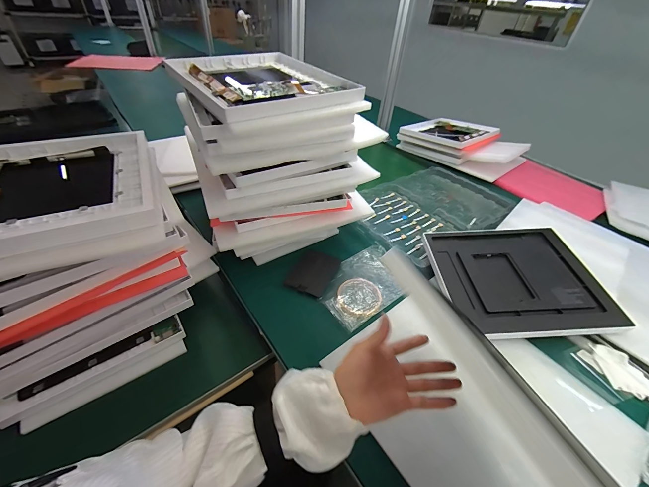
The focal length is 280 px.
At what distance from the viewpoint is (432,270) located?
0.609 m

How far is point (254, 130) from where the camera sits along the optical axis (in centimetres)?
41.0

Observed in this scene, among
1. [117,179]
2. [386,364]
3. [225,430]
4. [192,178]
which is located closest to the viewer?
[225,430]

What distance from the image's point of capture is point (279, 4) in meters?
1.489

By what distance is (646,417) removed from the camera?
0.427 metres

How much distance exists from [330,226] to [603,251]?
63.2 cm

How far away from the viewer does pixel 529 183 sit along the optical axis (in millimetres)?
982

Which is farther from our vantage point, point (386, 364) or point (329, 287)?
point (329, 287)

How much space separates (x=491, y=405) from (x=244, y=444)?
36.6 centimetres

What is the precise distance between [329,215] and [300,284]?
0.155m

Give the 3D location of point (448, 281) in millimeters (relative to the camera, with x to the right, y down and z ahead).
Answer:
(255, 77, 577)

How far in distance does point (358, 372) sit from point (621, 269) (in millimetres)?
677

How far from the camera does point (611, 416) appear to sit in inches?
16.79

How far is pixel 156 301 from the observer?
501mm

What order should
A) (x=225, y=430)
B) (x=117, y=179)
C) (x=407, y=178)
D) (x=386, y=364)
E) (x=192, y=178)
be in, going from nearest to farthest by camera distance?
1. (x=225, y=430)
2. (x=386, y=364)
3. (x=117, y=179)
4. (x=192, y=178)
5. (x=407, y=178)

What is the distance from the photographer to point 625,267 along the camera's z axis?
61.2cm

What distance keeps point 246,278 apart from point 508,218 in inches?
26.21

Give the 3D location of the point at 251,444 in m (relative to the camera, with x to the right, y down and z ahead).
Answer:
(-0.078, 0.216, 0.304)

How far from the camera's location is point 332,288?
585 mm

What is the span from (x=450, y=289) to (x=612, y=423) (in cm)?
28.5

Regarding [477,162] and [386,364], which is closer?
[386,364]

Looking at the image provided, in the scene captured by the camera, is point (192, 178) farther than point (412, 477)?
Yes

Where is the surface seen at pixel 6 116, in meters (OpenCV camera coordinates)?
(-1.242, -0.496, 1.101)
